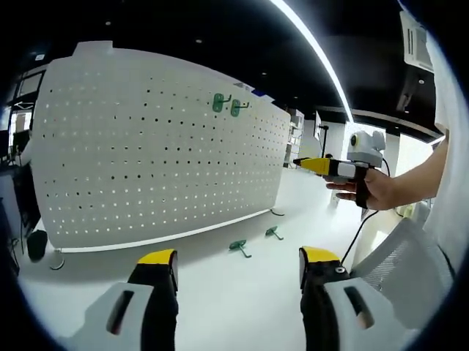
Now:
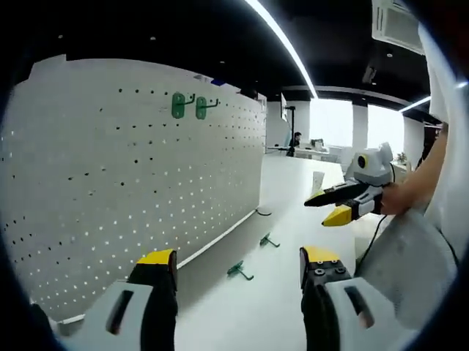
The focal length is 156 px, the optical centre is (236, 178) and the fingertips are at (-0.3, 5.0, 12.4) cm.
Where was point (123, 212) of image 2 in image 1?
[146, 184]
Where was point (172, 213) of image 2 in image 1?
[187, 196]
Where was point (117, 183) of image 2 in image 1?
[147, 160]
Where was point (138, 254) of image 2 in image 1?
[149, 220]
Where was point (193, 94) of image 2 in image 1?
[229, 95]
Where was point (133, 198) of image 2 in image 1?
[158, 176]
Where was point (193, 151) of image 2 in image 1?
[224, 141]
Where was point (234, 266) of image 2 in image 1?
[236, 242]
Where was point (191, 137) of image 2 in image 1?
[224, 129]
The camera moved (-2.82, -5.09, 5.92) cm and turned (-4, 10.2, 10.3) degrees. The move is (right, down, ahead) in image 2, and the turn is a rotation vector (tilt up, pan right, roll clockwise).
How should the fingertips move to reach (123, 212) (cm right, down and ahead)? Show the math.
Same point in image 1: (146, 184)
Lens distortion: too large to triangulate
Estimated depth: about 17.6 cm
Right of the camera: about -16.3 cm
Down from the camera: about 4.9 cm
Offset = (right, down, depth) - fingertips = (-16.3, 4.9, 17.6) - (-0.3, 5.0, 12.4) = (-16.0, -0.1, 5.2) cm
Between the fingers? no
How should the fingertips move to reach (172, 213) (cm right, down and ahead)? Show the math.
Same point in image 1: (187, 196)
Lens distortion: too large to triangulate
Estimated depth: about 25.5 cm
Right of the camera: about -11.4 cm
Down from the camera: about 6.3 cm
Offset = (right, down, depth) - fingertips = (-11.4, 6.3, 25.5) - (-0.3, 5.0, 12.4) = (-11.1, 1.3, 13.1) cm
Between the fingers? no
